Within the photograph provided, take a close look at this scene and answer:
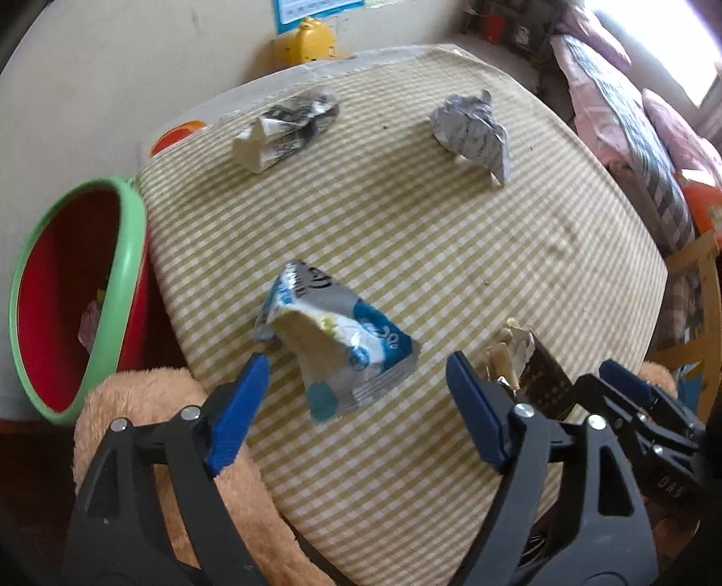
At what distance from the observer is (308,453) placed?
14.3 centimetres

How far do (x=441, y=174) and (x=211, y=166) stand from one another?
0.203 metres

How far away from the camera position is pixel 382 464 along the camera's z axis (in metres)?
0.144

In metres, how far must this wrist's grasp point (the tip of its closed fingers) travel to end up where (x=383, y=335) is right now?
0.016

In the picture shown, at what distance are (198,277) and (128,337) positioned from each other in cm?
6.8

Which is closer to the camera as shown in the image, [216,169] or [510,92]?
[216,169]

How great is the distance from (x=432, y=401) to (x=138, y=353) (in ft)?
0.684

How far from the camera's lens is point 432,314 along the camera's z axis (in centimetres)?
17.8

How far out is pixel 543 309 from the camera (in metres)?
0.185

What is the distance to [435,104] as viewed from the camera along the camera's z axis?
25.6 cm

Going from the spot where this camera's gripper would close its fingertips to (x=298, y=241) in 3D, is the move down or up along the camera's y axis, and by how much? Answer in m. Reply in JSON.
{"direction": "up", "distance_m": 0.064}

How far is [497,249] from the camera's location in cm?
19.9

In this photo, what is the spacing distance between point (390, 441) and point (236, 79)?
66.1cm

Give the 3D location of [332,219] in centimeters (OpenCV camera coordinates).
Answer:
(-1.9, -4.6, 19.5)

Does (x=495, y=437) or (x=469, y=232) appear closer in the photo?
(x=495, y=437)

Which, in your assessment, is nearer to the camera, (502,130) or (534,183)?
(502,130)

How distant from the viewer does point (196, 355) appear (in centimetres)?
15.5

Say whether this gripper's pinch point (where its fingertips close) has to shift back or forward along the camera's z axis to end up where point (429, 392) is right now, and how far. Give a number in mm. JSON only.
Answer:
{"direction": "forward", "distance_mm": 31}

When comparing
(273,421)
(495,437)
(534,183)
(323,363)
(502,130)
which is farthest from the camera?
(534,183)

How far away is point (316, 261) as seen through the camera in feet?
0.603

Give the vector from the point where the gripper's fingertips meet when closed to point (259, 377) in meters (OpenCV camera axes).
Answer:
(-0.040, 0.003, -0.027)

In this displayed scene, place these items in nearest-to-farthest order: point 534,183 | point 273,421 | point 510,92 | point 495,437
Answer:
point 495,437 < point 273,421 < point 534,183 < point 510,92

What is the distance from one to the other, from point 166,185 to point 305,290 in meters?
0.183

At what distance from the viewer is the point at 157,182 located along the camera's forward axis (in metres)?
0.197

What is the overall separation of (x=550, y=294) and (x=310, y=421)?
8.09 inches

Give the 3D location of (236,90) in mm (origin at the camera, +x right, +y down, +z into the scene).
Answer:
(-148, -233, 250)

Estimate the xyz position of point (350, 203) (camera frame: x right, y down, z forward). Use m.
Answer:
(-0.006, -0.060, 0.201)
